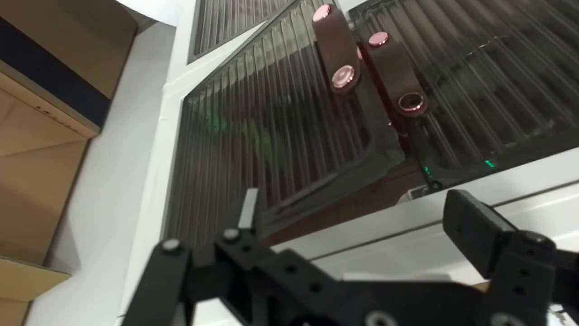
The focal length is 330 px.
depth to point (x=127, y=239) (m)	0.821
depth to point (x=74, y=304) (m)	0.784
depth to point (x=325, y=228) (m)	0.212
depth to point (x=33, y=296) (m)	0.849
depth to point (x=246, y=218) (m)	0.127
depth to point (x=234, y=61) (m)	0.363
